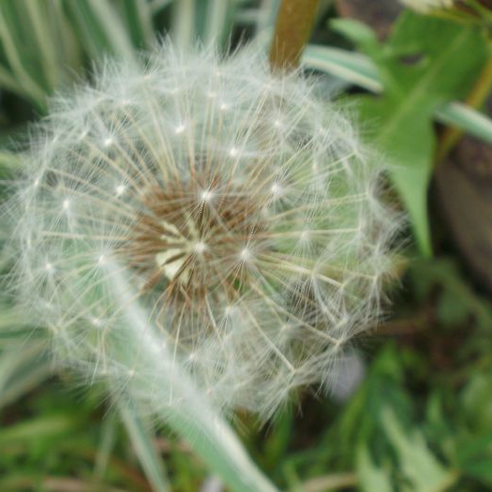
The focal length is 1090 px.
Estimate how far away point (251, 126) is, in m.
0.145
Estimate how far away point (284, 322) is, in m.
0.144
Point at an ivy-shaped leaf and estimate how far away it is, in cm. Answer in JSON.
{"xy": [415, 96], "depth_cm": 17.4}
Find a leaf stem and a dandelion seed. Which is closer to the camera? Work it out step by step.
Leaf stem: at (476, 96), depth ≈ 17.7 cm
Dandelion seed: at (201, 229), depth ≈ 14.3 cm
Depths: 14.3 < 17.7
Answer: dandelion seed
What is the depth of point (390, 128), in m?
0.173
